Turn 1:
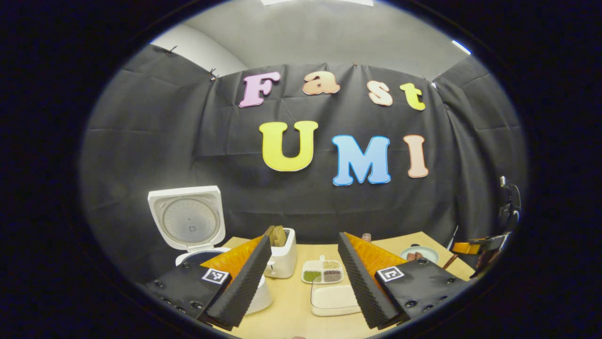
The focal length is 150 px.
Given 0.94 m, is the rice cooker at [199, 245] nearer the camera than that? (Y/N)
Y

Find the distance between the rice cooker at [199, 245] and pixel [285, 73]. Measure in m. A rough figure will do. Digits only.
1.25

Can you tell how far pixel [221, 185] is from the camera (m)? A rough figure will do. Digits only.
0.89

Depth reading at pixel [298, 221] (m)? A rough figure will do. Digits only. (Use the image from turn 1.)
0.86

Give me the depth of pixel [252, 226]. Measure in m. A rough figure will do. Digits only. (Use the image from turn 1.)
0.88

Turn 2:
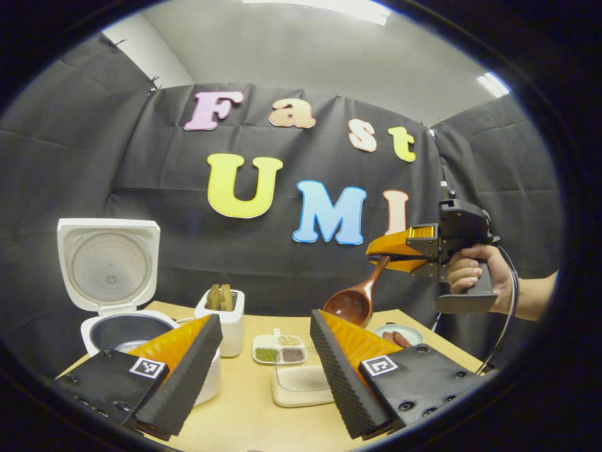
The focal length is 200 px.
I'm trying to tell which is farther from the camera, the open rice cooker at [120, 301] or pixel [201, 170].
pixel [201, 170]

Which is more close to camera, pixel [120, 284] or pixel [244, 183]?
pixel [120, 284]

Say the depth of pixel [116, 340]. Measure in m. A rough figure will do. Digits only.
0.24

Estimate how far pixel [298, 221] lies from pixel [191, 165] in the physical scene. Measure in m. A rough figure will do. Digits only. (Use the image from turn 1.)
0.85

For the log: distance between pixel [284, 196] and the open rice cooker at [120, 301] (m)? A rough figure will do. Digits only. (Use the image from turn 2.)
0.81

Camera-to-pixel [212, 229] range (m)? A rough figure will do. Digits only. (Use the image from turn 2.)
0.83

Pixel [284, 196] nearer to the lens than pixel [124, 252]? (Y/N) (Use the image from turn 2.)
N

